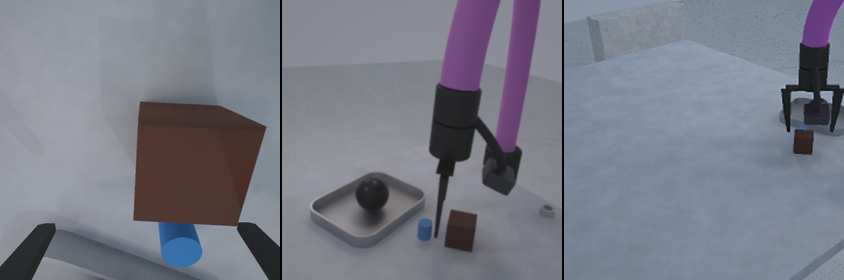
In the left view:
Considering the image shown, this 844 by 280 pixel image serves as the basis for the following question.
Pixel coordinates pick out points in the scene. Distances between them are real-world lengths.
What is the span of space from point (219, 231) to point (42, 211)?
4.80 inches

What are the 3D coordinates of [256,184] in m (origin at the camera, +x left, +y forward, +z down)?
(-0.072, 0.116, 0.028)

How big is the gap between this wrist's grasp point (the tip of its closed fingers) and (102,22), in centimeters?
10.0

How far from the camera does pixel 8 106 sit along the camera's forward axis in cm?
10.1

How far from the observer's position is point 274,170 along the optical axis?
0.368 ft

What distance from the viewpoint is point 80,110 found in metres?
0.101

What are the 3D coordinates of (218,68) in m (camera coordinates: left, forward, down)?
(-0.039, 0.093, -0.036)

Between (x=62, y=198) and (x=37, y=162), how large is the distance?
0.029 meters

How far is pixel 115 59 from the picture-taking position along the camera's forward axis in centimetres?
9.2

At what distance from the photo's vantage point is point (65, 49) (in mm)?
91

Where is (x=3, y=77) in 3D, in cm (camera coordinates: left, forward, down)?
(7.1, 9.6, -3.2)

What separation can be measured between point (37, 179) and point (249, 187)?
0.133 metres

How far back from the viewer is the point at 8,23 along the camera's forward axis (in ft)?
0.287

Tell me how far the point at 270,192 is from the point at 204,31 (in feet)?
0.338

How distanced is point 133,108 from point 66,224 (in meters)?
0.095

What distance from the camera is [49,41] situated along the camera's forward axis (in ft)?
0.294

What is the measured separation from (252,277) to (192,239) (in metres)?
0.093

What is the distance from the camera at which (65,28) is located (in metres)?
0.088

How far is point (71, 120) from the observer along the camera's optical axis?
0.103 metres
